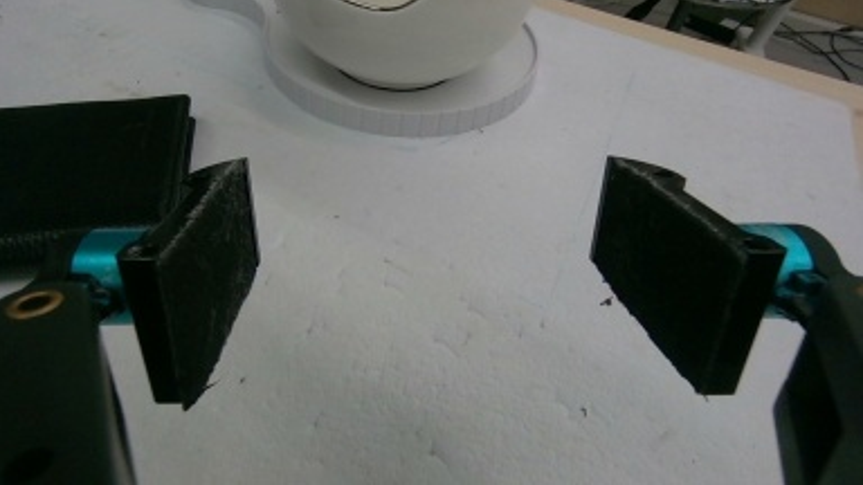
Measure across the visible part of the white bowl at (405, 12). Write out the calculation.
Real size ≈ 10.9 cm
Edge pixels: (286, 17), (522, 17)
Size in pixels = 522 - 286 = 236 px
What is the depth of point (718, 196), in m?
0.237
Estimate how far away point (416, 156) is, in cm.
24.4
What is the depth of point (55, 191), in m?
0.195
